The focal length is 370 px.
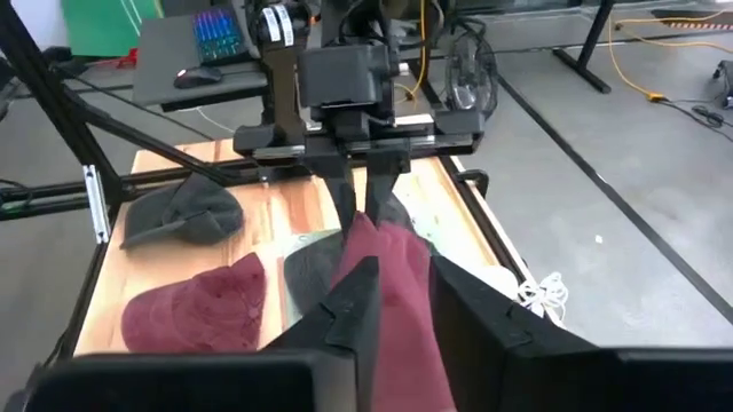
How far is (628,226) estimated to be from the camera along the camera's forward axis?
1.844m

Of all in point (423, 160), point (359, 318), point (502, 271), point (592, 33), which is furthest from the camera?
point (592, 33)

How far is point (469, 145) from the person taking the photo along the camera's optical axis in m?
0.288

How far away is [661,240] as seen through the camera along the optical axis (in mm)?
1774

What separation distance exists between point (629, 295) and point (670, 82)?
2.225 m

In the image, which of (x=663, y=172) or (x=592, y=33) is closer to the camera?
(x=663, y=172)

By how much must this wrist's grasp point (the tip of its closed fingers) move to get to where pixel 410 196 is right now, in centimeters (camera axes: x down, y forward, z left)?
(-3.9, 70.6, -7.0)

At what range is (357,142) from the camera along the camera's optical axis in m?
0.275

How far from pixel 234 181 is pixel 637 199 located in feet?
6.806

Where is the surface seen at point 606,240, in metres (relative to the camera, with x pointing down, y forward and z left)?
(0.170, 1.778, -1.122)

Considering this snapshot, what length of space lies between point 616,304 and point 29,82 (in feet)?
6.306

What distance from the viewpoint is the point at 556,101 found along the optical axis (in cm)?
267.9

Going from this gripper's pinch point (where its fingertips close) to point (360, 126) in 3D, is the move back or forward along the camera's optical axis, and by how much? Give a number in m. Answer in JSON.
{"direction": "forward", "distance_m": 0.155}

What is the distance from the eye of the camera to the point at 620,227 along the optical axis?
6.028ft

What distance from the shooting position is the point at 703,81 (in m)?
2.854

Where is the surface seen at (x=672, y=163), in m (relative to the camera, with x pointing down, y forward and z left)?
(-0.255, 2.194, -1.787)

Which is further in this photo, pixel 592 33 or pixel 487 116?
pixel 592 33

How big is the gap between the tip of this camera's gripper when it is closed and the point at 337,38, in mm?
224

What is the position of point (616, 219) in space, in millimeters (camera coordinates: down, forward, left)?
(69, 1875, -1237)

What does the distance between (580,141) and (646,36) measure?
2.022m

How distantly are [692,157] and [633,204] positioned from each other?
2.266 ft

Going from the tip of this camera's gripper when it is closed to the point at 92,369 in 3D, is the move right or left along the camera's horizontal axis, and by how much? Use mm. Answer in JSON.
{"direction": "left", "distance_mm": 37}

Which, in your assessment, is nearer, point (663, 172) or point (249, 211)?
point (249, 211)

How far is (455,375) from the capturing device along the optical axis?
8.1cm

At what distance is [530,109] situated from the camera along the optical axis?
2.606 metres

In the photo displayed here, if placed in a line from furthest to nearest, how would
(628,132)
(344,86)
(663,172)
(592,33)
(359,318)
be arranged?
(592,33), (628,132), (663,172), (344,86), (359,318)

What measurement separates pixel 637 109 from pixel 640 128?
0.256 meters
